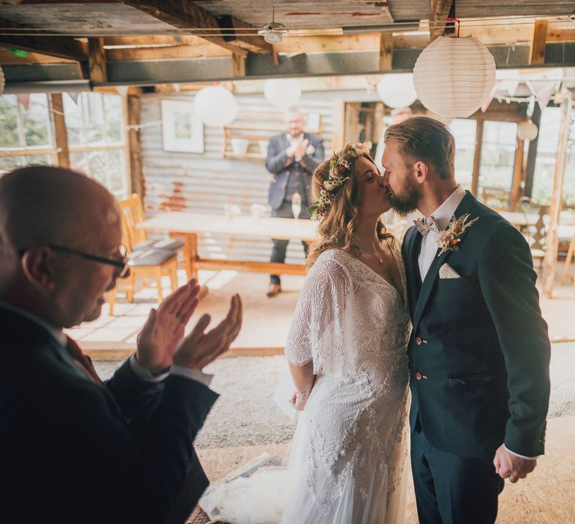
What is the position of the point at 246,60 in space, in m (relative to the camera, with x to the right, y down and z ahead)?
(-0.37, -1.82, 4.52)

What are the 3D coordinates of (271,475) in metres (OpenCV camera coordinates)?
(-0.09, 1.16, 2.72)

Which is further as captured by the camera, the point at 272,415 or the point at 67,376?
the point at 272,415

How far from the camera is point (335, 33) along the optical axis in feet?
14.4

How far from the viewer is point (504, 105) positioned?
831 cm

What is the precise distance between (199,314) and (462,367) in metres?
4.18

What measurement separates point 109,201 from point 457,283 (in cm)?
115

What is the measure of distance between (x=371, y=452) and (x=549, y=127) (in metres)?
8.52

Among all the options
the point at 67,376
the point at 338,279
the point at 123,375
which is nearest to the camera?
the point at 67,376

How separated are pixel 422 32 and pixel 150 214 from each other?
5.19 metres

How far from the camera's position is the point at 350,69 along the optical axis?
4293mm

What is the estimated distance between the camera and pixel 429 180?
182 cm

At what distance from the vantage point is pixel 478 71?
2.81 m

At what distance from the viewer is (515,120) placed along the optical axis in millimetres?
8391

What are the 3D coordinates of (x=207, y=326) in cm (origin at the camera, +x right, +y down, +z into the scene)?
(-18, 14, 110)

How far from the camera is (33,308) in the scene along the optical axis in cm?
90

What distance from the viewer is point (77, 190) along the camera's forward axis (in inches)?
36.2

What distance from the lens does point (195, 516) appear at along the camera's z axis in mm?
2584

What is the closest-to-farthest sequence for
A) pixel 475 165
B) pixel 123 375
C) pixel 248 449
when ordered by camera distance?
1. pixel 123 375
2. pixel 248 449
3. pixel 475 165

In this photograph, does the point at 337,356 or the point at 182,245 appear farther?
the point at 182,245

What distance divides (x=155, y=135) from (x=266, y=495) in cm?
662

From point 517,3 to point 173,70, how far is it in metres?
2.97

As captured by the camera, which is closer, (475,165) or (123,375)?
(123,375)
